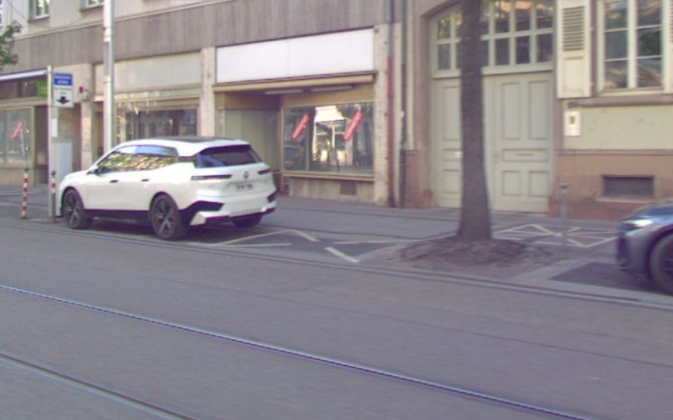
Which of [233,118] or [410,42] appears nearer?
[410,42]

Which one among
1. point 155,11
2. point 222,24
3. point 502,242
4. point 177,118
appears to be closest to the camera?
point 502,242

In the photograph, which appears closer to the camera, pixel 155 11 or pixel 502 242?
pixel 502 242

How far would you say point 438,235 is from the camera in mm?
13606

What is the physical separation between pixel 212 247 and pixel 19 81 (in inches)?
675

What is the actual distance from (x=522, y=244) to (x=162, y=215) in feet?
19.7

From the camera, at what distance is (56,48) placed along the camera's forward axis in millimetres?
26009

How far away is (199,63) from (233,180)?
8.67 meters

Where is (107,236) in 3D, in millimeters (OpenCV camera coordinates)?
(-4151, 453, 15005)

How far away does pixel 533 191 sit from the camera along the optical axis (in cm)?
1546

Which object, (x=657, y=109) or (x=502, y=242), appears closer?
(x=502, y=242)

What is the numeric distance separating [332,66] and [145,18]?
7293mm

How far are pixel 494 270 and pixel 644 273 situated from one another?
207cm

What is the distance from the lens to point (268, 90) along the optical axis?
1952 centimetres

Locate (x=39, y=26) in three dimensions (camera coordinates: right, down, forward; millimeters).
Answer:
(-9732, -5861, 26618)

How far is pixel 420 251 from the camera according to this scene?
38.5ft

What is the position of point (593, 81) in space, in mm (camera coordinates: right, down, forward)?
(4486, -2176, 14150)

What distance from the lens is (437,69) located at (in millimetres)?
16774

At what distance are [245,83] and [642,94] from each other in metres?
9.90

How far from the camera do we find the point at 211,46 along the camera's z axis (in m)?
20.8

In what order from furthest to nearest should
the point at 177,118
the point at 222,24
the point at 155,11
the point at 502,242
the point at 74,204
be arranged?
the point at 177,118 > the point at 155,11 > the point at 222,24 > the point at 74,204 > the point at 502,242

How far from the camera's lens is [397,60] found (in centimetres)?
1691

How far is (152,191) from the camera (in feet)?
45.8
